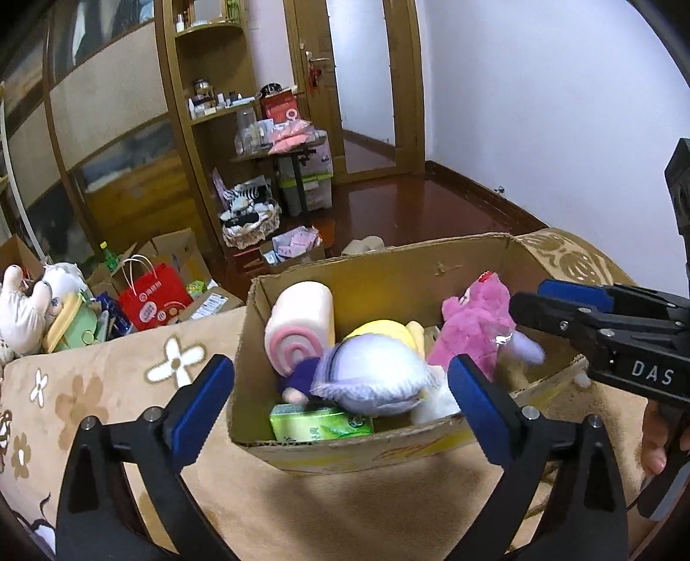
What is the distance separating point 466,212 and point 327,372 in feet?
5.147

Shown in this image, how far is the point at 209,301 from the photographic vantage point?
2.438 ft

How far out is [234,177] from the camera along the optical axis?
1227mm

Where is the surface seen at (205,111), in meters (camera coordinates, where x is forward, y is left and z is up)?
(0.826, 0.563, 0.704)

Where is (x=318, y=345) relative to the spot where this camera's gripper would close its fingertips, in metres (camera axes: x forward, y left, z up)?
(0.060, 0.017, -0.011)

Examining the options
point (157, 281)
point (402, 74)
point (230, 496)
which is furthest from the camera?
point (402, 74)

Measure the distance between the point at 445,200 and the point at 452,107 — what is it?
0.678 meters

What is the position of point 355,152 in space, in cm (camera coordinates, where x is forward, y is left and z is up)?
(177.3, -9.8, 93.6)

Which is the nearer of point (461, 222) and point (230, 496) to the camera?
point (230, 496)

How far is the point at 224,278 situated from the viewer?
1116mm

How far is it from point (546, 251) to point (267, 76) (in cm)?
165.8

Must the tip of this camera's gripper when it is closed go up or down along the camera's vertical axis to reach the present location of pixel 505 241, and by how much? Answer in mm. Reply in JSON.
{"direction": "up", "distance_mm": 73}

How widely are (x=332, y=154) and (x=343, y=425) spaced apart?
179.1 cm

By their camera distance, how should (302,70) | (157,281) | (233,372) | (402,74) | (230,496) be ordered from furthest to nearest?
(402,74), (302,70), (157,281), (230,496), (233,372)

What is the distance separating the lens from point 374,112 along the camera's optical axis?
5.258 feet

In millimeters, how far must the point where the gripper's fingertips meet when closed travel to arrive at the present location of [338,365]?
27

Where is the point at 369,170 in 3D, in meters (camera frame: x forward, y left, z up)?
(1.851, -0.206, 0.826)

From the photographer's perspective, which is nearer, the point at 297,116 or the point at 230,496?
the point at 230,496

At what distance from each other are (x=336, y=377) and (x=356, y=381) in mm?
14

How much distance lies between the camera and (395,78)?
1.422 m

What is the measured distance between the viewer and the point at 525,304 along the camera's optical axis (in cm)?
12.0

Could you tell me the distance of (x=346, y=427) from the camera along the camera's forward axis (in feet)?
0.543

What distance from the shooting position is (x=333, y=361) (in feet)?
0.523

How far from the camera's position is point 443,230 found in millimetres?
1306

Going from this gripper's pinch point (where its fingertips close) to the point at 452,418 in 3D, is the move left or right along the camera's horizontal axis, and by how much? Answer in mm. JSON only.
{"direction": "right", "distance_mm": 53}

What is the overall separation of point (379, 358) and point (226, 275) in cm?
112.5
